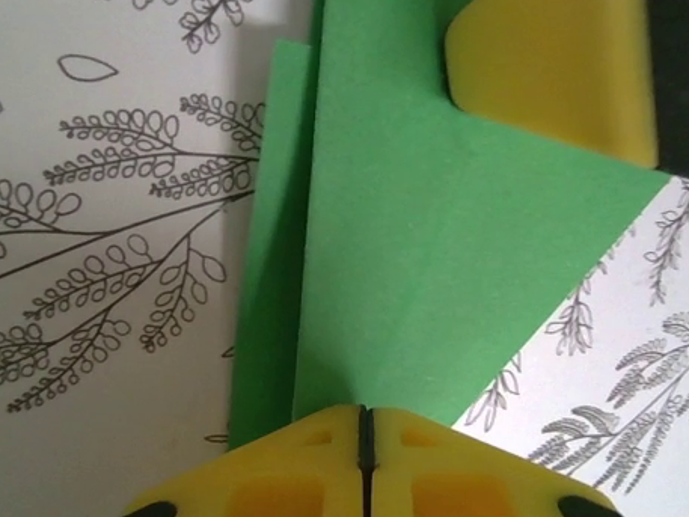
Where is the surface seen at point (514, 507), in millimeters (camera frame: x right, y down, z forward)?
(18, 27, 64)

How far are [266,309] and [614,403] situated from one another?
0.094 m

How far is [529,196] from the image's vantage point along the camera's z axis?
110 millimetres

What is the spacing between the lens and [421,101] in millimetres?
97

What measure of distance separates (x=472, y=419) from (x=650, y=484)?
0.226 feet

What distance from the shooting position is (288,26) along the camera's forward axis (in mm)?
88

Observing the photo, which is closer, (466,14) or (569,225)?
(466,14)

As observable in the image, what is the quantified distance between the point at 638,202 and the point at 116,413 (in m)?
0.113

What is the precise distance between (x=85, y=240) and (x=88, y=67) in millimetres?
23

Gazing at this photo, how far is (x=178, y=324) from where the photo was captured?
0.291ft

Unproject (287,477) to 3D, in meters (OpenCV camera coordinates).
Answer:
(-0.007, 0.026, 0.073)

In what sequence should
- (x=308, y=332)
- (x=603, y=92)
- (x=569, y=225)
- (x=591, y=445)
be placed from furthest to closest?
(x=591, y=445) → (x=569, y=225) → (x=308, y=332) → (x=603, y=92)

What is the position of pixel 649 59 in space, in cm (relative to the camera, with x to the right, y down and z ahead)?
(3.7, -2.4, 6.9)

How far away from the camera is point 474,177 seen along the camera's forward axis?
10.4 centimetres

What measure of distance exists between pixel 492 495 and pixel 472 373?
0.045 metres

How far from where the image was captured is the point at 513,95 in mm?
86

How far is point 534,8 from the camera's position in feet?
0.258

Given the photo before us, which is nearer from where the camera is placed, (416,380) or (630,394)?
(416,380)

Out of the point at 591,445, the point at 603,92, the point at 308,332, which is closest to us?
the point at 603,92

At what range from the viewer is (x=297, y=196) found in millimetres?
92

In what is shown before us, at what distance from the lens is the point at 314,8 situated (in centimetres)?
8.9

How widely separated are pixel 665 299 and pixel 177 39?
12.8 cm

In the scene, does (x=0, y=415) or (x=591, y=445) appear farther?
(x=591, y=445)
